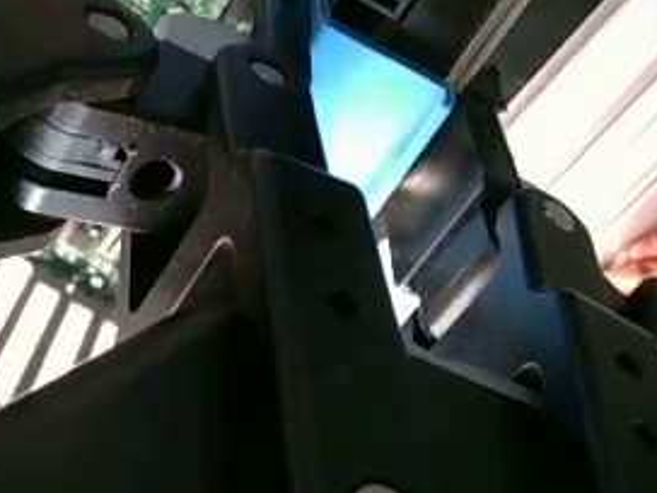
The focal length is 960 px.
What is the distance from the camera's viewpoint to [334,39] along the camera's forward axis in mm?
141

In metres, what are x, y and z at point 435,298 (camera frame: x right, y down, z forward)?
(0.015, 0.007, 0.133)

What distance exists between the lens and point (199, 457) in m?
0.072

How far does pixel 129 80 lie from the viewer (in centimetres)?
10.3

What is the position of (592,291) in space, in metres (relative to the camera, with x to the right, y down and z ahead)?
(0.031, 0.005, 0.116)

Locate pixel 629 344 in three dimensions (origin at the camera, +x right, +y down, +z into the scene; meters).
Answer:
(0.031, 0.010, 0.100)

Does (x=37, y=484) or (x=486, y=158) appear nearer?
(x=37, y=484)

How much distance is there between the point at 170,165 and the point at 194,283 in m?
0.020

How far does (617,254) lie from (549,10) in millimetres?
278

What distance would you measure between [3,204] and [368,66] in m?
0.062

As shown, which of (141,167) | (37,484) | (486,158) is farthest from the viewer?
(486,158)

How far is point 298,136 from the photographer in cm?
10.6

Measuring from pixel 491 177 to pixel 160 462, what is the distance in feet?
0.245

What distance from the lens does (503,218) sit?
126mm

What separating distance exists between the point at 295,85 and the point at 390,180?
0.137ft

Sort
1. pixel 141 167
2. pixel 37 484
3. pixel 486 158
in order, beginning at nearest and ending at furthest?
1. pixel 37 484
2. pixel 141 167
3. pixel 486 158

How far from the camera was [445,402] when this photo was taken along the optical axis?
87 mm

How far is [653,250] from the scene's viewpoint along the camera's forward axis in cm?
49.3

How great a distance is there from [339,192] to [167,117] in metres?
0.024

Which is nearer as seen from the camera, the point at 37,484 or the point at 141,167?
the point at 37,484

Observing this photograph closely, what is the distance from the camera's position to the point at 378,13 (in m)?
0.145

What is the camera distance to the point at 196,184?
112mm
